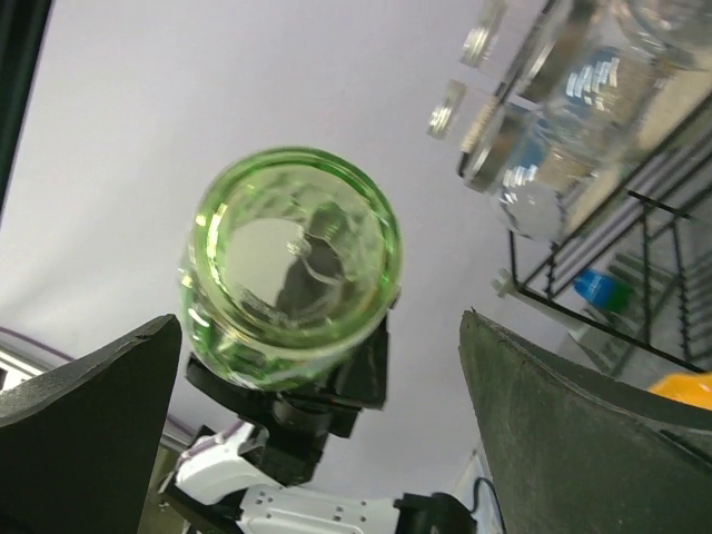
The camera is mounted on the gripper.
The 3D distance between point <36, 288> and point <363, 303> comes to 920 millimetres.
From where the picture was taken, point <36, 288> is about 840 millimetres away.
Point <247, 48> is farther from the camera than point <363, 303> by 579 millimetres.
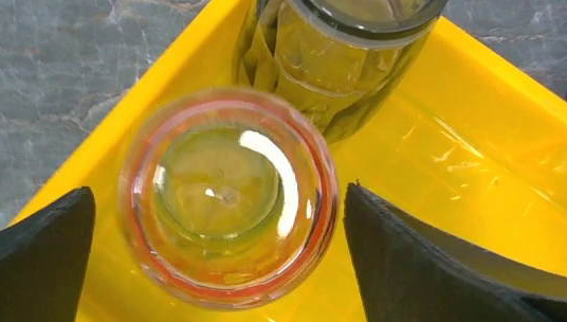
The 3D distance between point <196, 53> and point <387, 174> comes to 137 millimetres.
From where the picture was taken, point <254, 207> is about 141 millimetres away.
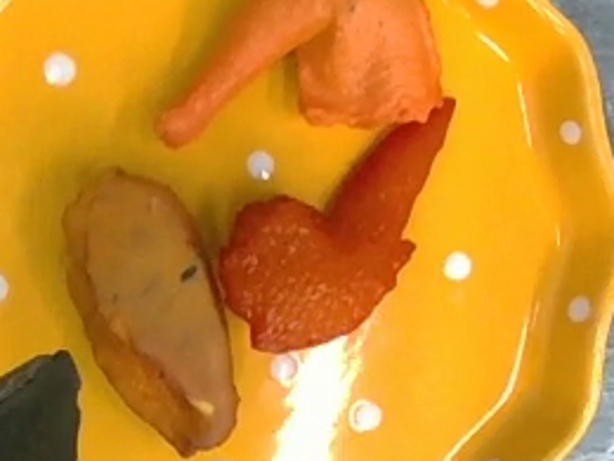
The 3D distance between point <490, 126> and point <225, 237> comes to 76 millimetres.
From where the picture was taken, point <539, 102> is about 268 millimetres away.
